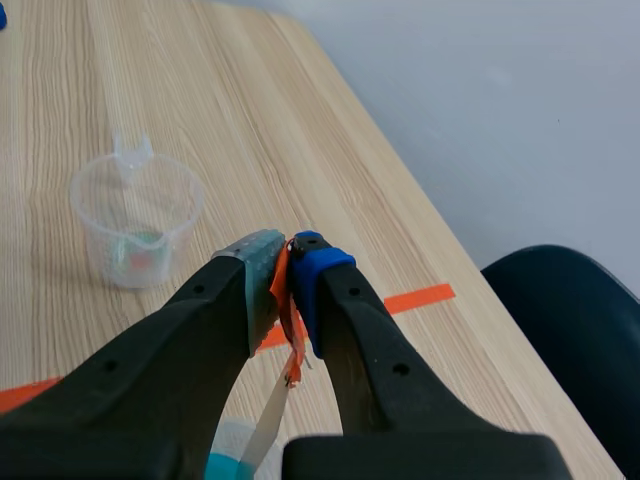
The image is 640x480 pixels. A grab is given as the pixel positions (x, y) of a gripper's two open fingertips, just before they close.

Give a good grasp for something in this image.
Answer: [[59, 215], [105, 215]]

